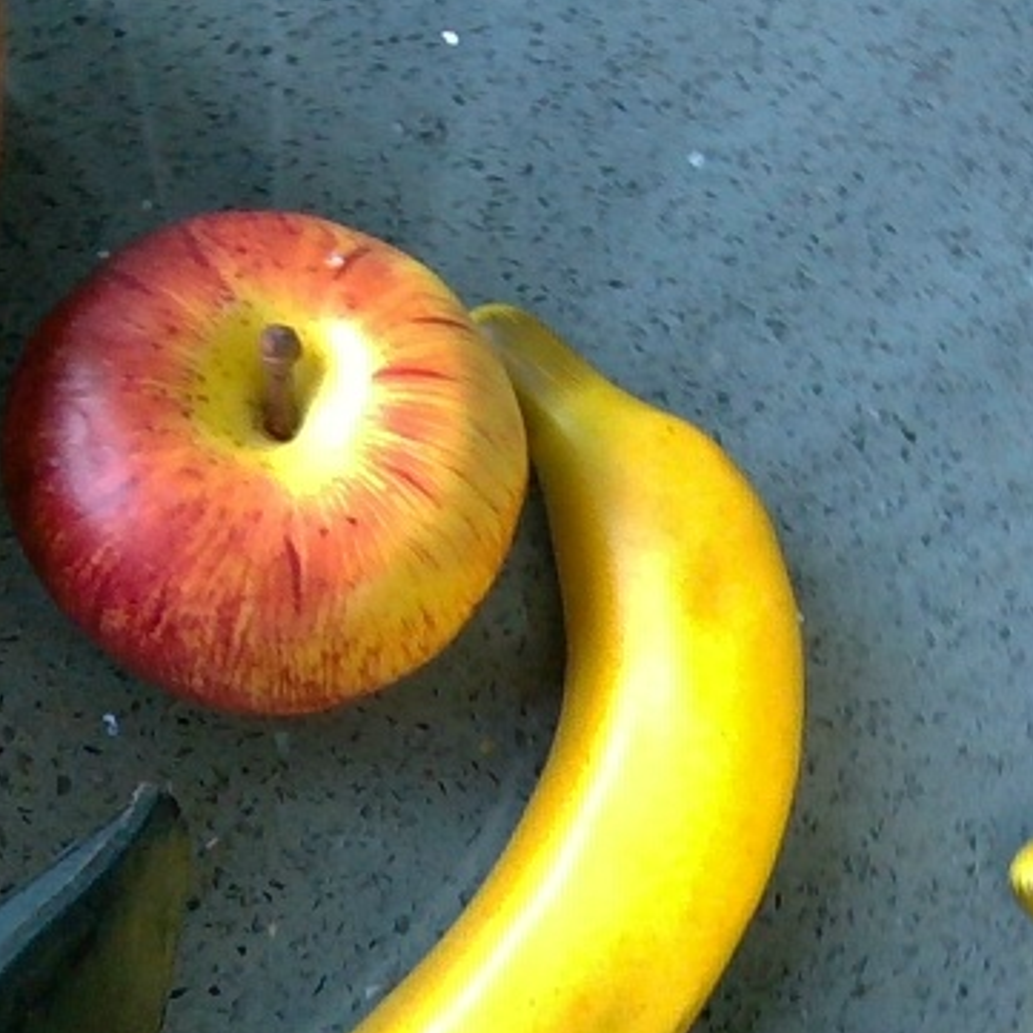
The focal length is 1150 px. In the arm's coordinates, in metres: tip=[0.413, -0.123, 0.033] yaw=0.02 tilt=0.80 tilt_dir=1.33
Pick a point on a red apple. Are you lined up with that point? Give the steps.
Red apple: at (267, 462)
Spot straight below the gripper: (418, 848)
Gap right in the image ≈ -0.032 m
Gap up in the image ≈ 0.047 m
Image right, in the arm's axes = (cos(yaw), sin(yaw)) = (cos(0.02), sin(0.02)) = (1.000, 0.020)
Image up, in the arm's axes = (-sin(yaw), cos(yaw)) = (-0.020, 1.000)
Move = gap right * image right + gap up * image up = -0.032 * (1.000, 0.020) + 0.047 * (-0.020, 1.000) = (-0.033, 0.046) m
Target = tip + move = (0.413, -0.123) + (-0.033, 0.046) = (0.380, -0.077) m
Length of the move = sqrt((-0.033)^2 + 0.046^2) = 0.057 m
Lined up (within 0.02 m)? 0.057 >= 0.02, so no
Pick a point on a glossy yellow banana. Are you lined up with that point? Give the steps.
Glossy yellow banana: at (682, 719)
Spot straight below the gripper: (418, 848)
Gap right in the image ≈ 0.032 m
Gap up in the image ≈ 0.020 m
Image right, in the arm's axes = (cos(yaw), sin(yaw)) = (cos(0.02), sin(0.02)) = (1.000, 0.020)
Image up, in the arm's axes = (-sin(yaw), cos(yaw)) = (-0.020, 1.000)
Move = gap right * image right + gap up * image up = 0.032 * (1.000, 0.020) + 0.020 * (-0.020, 1.000) = (0.032, 0.021) m
Target = tip + move = (0.413, -0.123) + (0.032, 0.021) = (0.445, -0.102) m
Length of the move = sqrt(0.032^2 + 0.021^2) = 0.038 m
Lined up (within 0.02 m)? 0.038 >= 0.02, so no
